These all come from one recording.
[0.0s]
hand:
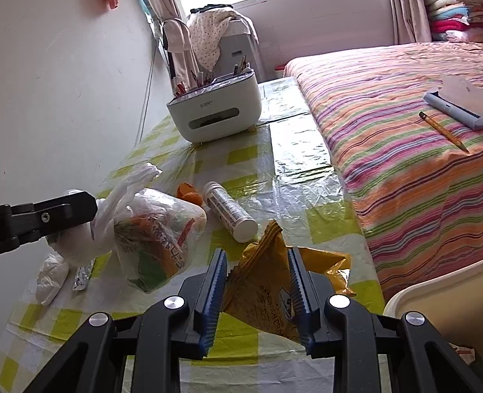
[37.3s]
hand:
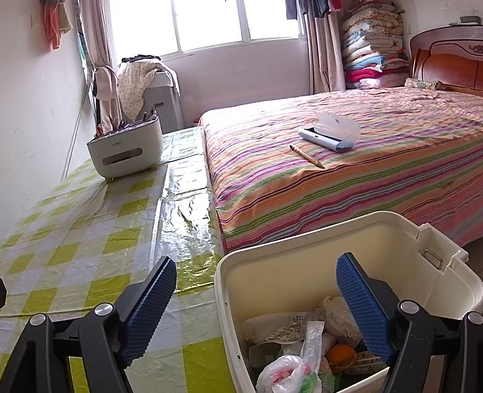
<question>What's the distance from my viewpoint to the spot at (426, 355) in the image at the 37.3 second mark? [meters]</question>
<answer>0.045</answer>
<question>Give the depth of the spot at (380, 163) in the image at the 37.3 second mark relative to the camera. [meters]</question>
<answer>0.430</answer>
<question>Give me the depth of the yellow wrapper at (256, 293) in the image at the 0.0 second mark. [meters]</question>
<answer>0.115</answer>
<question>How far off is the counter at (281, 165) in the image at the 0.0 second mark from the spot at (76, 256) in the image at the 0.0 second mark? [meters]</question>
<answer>0.313</answer>
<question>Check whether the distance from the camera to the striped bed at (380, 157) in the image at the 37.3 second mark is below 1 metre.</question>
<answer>Yes</answer>
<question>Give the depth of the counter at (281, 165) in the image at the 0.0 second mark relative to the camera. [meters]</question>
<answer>0.386</answer>
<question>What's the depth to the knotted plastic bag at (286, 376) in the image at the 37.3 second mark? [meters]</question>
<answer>0.142</answer>
